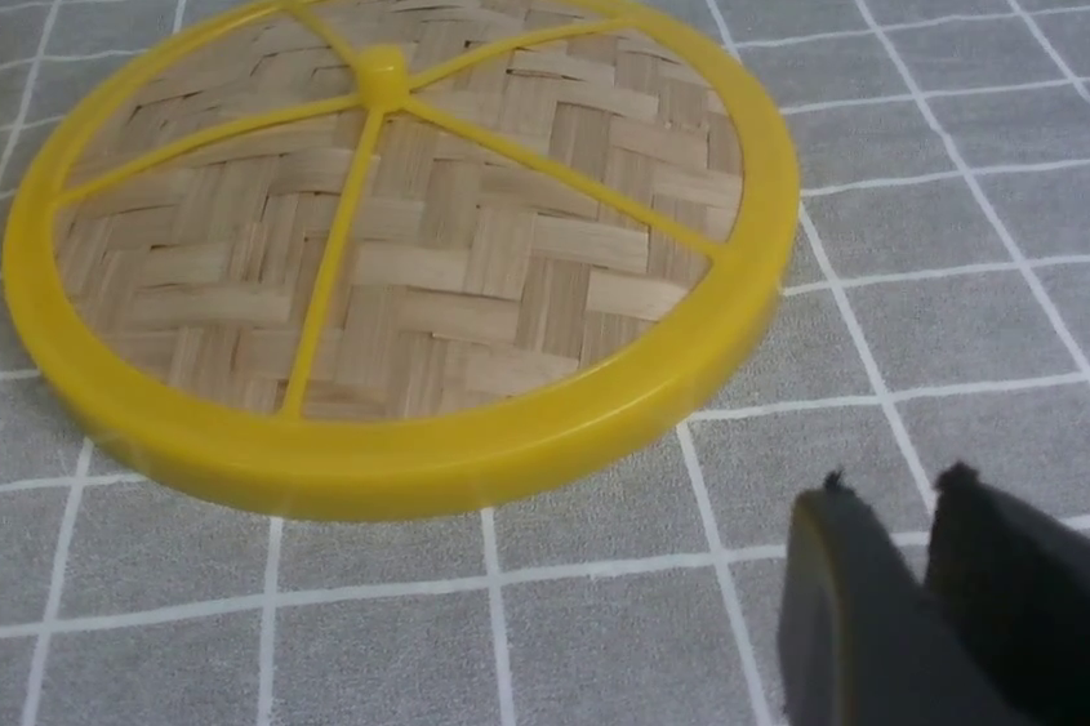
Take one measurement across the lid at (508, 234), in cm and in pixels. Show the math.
Physical size ~ 21.2 cm
Edges: (4, 287), (797, 205)
Apparent size = sqrt((797 - 4)**2 + (287 - 205)**2) = 797 px
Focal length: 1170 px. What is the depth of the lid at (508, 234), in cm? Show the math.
Distance from the camera = focal length * physical size / apparent size = 1170 * 21.2 / 797 = 31.1 cm
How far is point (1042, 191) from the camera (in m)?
0.330
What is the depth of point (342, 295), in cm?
28.8
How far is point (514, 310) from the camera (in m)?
0.281
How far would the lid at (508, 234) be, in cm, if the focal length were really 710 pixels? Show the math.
Distance from the camera = focal length * physical size / apparent size = 710 * 21.2 / 797 = 18.9 cm
